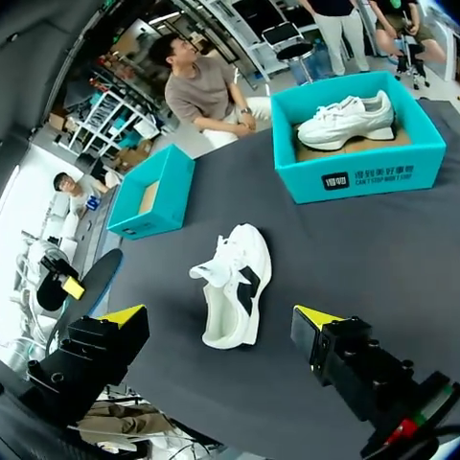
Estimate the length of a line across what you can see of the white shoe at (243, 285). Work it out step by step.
Real span ≈ 14.9 cm
Opposite edges: (204, 293), (270, 280)
Span in pixels = sqrt((270 - 204)^2 + (293 - 280)^2) = 67 px
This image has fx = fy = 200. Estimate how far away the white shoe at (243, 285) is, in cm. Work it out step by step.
Depth = focal length * real span / span in pixels = 200 * 14.9 / 67 = 44.5 cm
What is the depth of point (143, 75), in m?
2.772
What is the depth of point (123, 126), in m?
3.090
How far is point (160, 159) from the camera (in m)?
0.780
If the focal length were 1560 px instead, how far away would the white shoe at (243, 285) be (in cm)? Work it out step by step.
Depth = focal length * real span / span in pixels = 1560 * 14.9 / 67 = 346.9 cm
